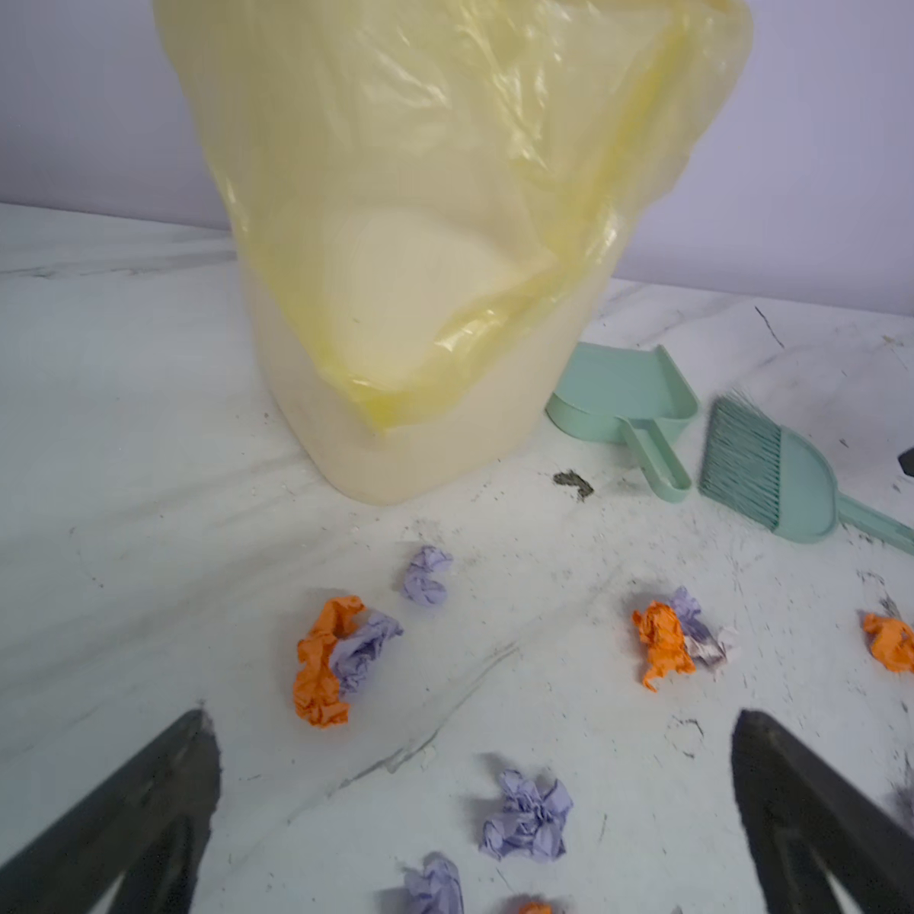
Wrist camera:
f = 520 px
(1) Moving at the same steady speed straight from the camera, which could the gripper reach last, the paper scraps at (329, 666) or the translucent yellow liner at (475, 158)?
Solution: The paper scraps
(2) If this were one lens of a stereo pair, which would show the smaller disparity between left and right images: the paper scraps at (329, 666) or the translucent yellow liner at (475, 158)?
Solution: The paper scraps
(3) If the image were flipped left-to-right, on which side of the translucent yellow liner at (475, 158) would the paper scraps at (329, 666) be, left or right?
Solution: Right
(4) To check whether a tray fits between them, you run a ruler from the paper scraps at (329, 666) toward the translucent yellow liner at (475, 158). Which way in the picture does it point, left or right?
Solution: Right
